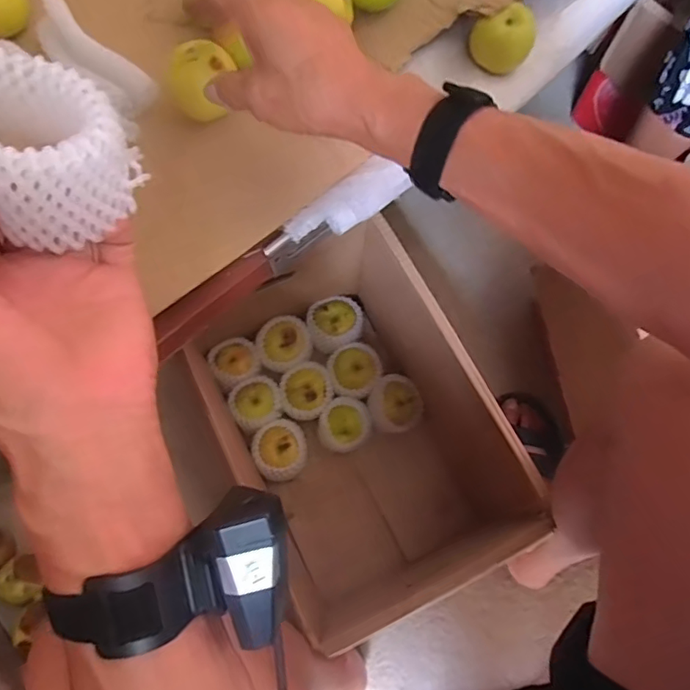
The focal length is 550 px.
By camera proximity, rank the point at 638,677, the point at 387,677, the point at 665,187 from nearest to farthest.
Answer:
the point at 665,187 < the point at 638,677 < the point at 387,677

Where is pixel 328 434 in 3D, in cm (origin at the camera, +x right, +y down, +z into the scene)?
(-2.3, 12.4, 76.5)

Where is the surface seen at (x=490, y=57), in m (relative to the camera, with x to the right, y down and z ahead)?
(0.128, -0.252, 0.484)

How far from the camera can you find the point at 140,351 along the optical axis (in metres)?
0.254

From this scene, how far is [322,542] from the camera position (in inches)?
28.98

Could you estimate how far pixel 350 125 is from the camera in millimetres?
333

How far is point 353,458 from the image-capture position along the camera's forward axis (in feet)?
2.545

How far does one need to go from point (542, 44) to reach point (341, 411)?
0.481 meters

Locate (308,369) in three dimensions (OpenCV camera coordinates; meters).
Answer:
(-0.051, 0.035, 0.783)

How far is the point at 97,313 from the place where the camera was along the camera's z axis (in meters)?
0.255

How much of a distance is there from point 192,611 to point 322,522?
51.3 cm

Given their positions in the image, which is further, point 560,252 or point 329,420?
point 329,420

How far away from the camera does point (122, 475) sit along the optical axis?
23.3cm

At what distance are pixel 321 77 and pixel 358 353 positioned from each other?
49.6 centimetres

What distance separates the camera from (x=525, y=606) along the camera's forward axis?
2.412ft

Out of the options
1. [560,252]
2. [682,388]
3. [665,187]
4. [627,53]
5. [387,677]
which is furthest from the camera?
[627,53]

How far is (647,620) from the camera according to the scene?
1.241 feet

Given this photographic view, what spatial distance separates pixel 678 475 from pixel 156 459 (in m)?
0.313

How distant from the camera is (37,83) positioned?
0.759ft

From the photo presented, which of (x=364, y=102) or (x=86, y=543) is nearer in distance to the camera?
(x=86, y=543)

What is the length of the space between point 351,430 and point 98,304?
0.529 metres

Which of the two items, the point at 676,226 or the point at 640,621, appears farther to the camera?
the point at 640,621

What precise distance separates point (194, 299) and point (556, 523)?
39.7 cm
